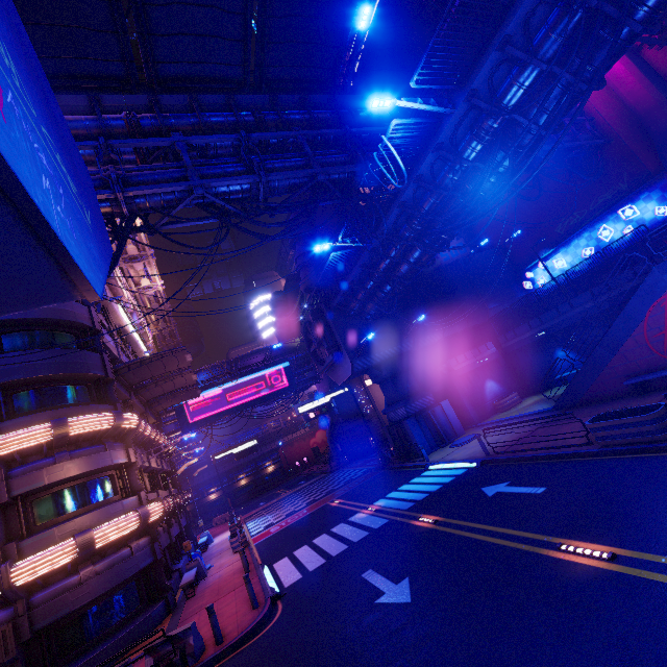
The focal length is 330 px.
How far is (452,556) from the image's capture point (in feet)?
30.3

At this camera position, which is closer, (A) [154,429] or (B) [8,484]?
(B) [8,484]

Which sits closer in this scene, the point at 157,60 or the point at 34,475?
the point at 157,60

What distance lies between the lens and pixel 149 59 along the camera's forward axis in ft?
40.0

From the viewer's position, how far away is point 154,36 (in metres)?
11.8

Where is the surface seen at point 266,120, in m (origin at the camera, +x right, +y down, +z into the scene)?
(-2.96, -9.38, 14.67)

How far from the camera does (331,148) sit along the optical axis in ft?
55.7

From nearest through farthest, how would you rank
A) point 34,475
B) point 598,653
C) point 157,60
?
1. point 598,653
2. point 157,60
3. point 34,475

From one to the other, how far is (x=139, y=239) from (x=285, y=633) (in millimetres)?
27764

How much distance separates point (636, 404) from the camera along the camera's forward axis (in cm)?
1368

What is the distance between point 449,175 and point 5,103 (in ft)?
45.5

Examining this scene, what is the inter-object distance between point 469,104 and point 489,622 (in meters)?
14.6

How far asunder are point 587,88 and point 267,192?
11305mm

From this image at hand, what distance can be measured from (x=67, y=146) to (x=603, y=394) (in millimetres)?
22078

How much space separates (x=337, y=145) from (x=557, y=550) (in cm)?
1783

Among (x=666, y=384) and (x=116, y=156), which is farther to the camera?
(x=666, y=384)

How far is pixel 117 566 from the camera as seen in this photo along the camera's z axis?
541 inches

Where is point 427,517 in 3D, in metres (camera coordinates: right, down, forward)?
(3.60, 7.03, 12.74)

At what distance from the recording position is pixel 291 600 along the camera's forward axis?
11133 millimetres

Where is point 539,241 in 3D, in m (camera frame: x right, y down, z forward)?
(15.45, -6.92, 25.03)

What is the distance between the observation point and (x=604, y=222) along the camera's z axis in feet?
81.8

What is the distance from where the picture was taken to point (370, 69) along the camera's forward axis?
53.9 feet

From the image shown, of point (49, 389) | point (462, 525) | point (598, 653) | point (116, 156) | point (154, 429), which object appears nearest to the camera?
point (598, 653)
